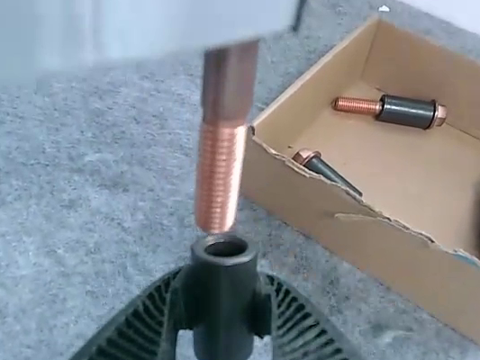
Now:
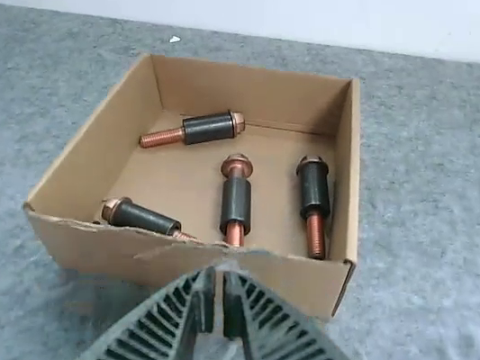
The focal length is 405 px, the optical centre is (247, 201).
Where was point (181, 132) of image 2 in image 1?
[378, 107]
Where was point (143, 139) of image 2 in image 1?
[339, 102]
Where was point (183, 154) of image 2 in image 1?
[369, 128]
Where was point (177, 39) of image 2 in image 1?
[387, 9]
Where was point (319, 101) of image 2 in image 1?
out of view
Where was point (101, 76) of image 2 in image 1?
[305, 24]
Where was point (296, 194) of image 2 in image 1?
[479, 211]
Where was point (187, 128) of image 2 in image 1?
[387, 105]
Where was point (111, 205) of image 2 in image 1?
[304, 155]
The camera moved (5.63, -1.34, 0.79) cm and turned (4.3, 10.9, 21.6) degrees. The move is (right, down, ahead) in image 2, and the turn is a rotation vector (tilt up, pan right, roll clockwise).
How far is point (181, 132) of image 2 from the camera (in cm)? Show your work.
Match in image 1: (378, 107)
Lens distortion: small
With the camera's turn undone = (378, 107) rotated by (-4.3, -10.9, -21.6) degrees = (262, 115)
Disparity in x = 262 - 181 = 81 px
Pixels from centre = 262 - 247 = 15 px
Depth = (focal length · move right - pixels from centre · move ahead) / disparity = (405 · 5.63 - 15 · 0.79) / 81 = (2280.15 - 11.85) / 81 = 2268.3 / 81 = 28.0 cm
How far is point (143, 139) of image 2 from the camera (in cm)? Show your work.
Match in image 1: (339, 102)
Lens distortion: small
With the camera's turn undone = (339, 102) rotated by (-4.3, -10.9, -21.6) degrees = (226, 123)
Disparity in x = 226 - 143 = 83 px
Pixels from centre = 226 - 247 = -21 px
Depth = (focal length · move right - pixels from centre · move ahead) / disparity = (405 · 5.63 - (-21) · 0.79) / 83 = (2280.15 - (-16.59)) / 83 = 2296.74 / 83 = 27.7 cm
